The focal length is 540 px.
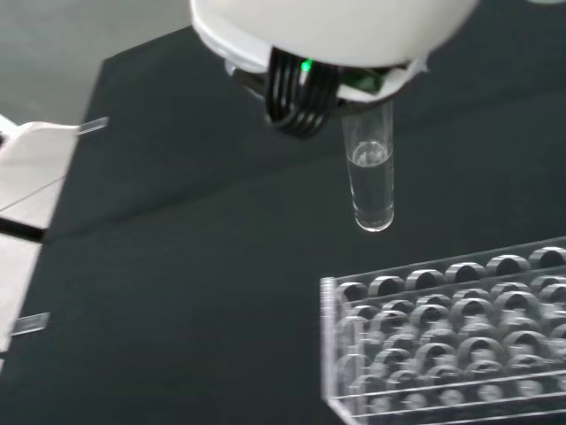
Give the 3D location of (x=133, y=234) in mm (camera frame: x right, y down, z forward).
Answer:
(-160, 22, 568)

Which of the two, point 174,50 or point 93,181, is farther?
point 174,50

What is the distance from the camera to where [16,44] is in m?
1.176

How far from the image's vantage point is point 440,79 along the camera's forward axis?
53.5cm

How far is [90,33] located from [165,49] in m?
0.462

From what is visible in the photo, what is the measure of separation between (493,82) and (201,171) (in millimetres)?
306

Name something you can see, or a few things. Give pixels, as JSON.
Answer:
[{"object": "clear rack", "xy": [452, 327]}, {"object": "test tube", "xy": [370, 176]}]

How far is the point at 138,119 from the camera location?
2.272 ft

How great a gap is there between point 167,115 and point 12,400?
0.356 meters

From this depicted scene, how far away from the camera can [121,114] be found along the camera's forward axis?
28.04 inches

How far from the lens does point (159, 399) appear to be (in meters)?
0.440

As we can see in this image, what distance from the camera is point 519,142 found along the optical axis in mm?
459

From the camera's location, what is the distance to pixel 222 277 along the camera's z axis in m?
0.491

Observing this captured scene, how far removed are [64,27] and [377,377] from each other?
1.043m

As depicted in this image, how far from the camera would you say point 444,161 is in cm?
47.6

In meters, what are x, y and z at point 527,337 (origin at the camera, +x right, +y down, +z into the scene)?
(0.161, 0.083, 0.363)

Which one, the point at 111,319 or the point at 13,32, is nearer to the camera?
the point at 111,319
